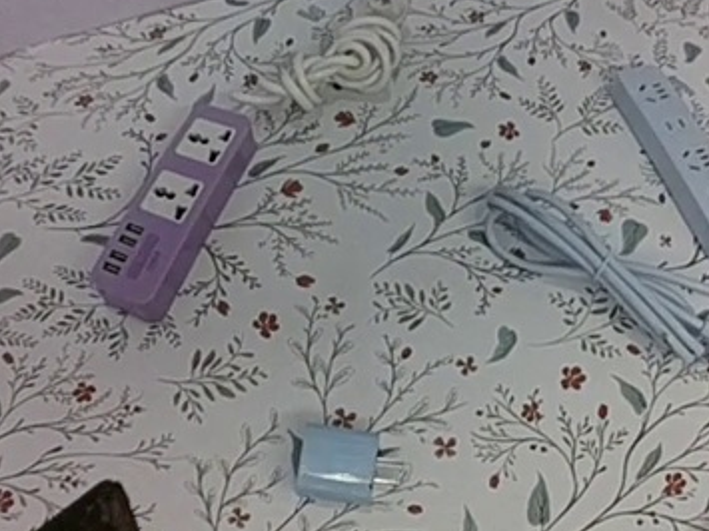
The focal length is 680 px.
- What's the distance from my viewpoint to the point at x=588, y=490? Answer in centimetres.
= 38.1
- Depth reading at the point at x=106, y=308? Answer in centimetres.
= 44.1
- The point at x=476, y=184 nearer to the lens than the point at x=138, y=274? (yes/no)
= No
- how far away is the point at x=488, y=44 from the point at x=138, y=274
Answer in centimetres.
= 34.5
- Could you estimate how far the point at x=488, y=44 is from the camera? Answer in centimetres.
= 55.4
- How far away from the viewer does the point at x=210, y=328 sit? Answer in centimetres.
= 43.6
- distance camera the point at x=310, y=94
Answer in centimetres.
= 48.6
- Say how far the point at x=476, y=184 is from the point at x=588, y=490. Answer in centimetres.
= 22.8
